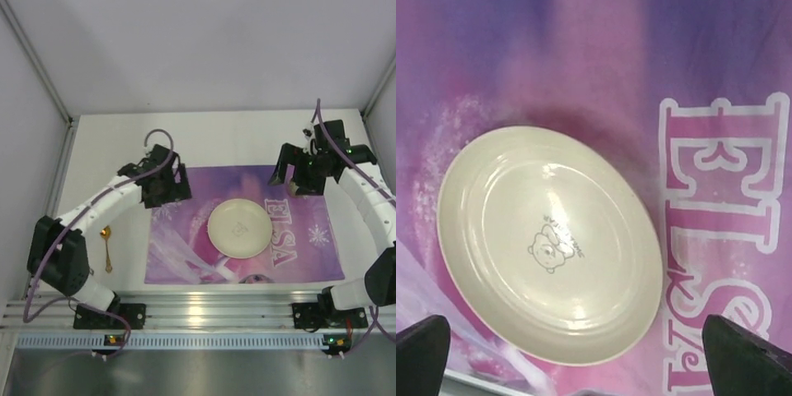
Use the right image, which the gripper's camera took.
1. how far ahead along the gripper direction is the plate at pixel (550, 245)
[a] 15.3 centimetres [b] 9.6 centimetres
a
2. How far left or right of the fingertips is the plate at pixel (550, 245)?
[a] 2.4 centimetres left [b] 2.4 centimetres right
a
